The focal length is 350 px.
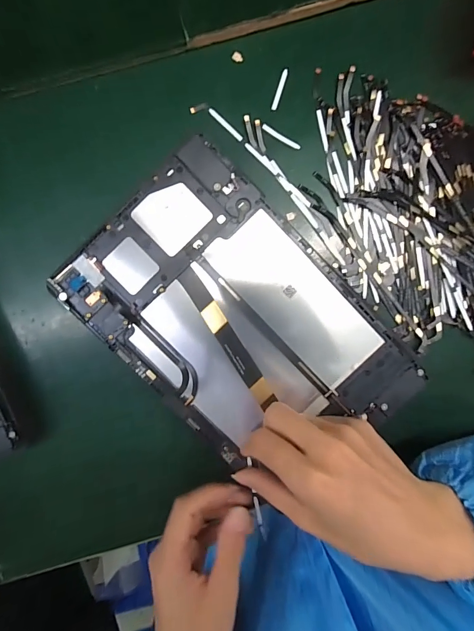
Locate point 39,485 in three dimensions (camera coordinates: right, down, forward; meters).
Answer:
(-0.150, 0.130, 0.267)

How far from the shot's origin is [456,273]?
0.272 m

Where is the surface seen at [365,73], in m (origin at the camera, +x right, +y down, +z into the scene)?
(0.096, -0.181, 0.264)

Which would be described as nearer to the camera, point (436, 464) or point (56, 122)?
point (436, 464)

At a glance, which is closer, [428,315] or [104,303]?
[104,303]

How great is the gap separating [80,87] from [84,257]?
0.128 metres

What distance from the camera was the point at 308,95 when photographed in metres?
0.264

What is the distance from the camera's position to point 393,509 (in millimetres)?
196

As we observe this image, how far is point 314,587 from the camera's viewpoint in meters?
0.254

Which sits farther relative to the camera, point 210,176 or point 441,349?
point 441,349

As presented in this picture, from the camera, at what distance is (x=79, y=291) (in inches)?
9.57

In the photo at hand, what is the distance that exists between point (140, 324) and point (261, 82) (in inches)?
7.90

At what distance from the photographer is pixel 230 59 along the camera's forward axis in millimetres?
261

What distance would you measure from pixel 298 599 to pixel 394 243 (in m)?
0.274

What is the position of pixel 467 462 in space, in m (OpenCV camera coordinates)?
(0.147, 0.094, 0.225)

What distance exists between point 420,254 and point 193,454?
0.789 ft

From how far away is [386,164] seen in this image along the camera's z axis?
0.875ft

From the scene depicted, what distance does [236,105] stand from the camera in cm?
26.3

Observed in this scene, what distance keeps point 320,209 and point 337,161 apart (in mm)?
38

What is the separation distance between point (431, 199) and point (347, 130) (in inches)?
3.25

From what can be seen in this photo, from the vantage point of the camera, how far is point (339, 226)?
270mm
